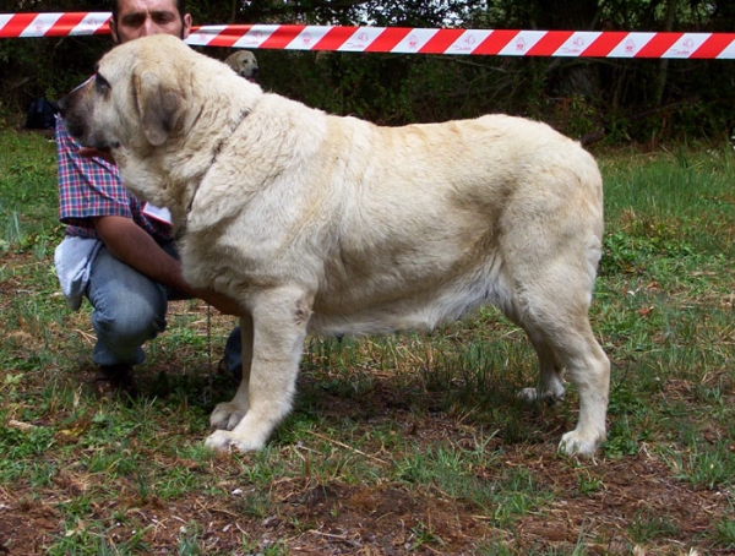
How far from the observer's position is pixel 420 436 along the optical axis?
375 centimetres

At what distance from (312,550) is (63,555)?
76cm

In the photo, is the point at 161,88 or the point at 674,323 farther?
the point at 674,323

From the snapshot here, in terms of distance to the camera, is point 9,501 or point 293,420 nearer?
point 9,501

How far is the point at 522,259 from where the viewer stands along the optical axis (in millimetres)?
3518

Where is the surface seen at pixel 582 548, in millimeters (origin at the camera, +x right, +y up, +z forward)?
(662, -832, 2740)

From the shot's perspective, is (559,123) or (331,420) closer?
(331,420)

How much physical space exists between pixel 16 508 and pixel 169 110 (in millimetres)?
1507

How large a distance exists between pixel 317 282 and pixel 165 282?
2.71 ft

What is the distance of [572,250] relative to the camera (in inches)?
138

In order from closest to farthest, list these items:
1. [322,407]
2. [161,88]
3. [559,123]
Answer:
[161,88] < [322,407] < [559,123]

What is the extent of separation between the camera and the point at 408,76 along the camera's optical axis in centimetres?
1179

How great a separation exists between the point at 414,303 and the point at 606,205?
4.11m

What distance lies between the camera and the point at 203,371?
4.50 metres

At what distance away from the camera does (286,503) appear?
3.04 meters

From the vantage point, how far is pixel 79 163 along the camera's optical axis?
13.0 feet

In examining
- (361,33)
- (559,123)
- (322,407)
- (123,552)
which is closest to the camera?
(123,552)

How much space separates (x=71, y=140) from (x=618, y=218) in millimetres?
4555

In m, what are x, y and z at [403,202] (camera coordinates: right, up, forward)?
(0.14, 0.30, 3.53)

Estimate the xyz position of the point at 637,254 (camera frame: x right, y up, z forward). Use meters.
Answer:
(1.93, 0.17, 6.34)

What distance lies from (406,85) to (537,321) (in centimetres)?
861

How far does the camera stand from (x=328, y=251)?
3.52m

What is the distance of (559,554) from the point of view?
8.91ft
